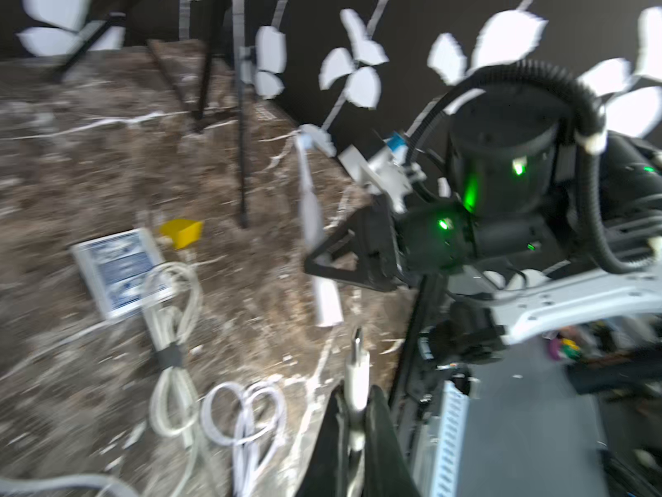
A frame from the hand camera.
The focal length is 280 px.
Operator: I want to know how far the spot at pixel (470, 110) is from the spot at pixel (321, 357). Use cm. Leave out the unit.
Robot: 34.6
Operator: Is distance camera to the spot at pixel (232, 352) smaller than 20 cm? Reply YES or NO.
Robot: NO.
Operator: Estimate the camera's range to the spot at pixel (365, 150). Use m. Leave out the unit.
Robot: 0.269
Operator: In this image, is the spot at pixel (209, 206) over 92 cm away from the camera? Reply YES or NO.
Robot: NO.
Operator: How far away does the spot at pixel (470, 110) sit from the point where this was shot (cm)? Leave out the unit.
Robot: 15.9
